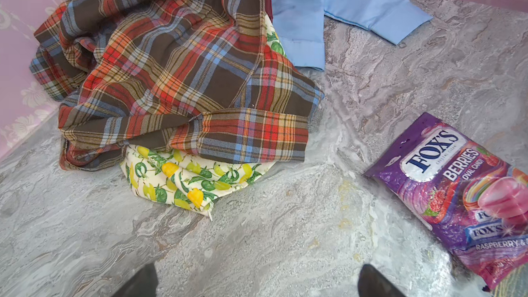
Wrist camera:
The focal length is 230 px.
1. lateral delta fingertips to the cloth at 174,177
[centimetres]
9.7 centimetres left
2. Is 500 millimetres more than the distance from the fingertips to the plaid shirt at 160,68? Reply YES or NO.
YES
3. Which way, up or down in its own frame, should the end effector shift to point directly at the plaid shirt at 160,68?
up
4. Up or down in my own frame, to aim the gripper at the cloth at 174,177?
down
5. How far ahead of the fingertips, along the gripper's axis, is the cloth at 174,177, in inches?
6.8 inches
